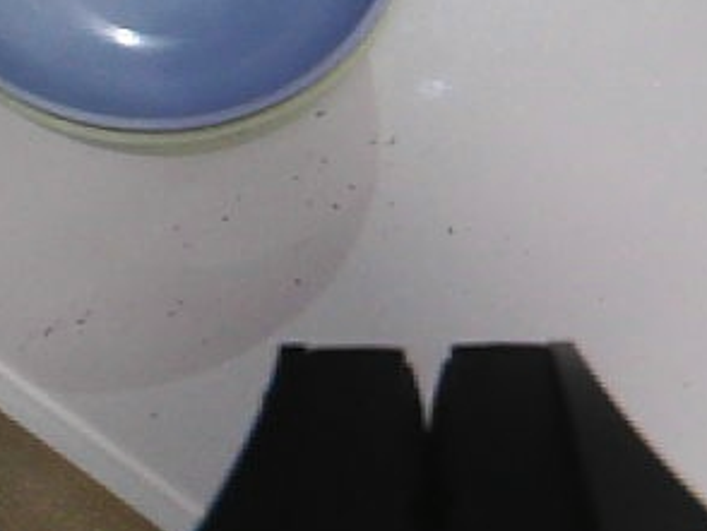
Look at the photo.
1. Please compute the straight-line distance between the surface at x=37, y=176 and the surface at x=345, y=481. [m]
Estimated: 0.273 meters.
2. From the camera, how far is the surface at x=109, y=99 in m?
0.322 meters, roughly.
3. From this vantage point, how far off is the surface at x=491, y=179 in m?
Somewhere near 0.351 meters.
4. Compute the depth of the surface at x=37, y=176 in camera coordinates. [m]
Around 0.348 meters.
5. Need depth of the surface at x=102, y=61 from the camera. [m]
Estimated at 0.337 meters.
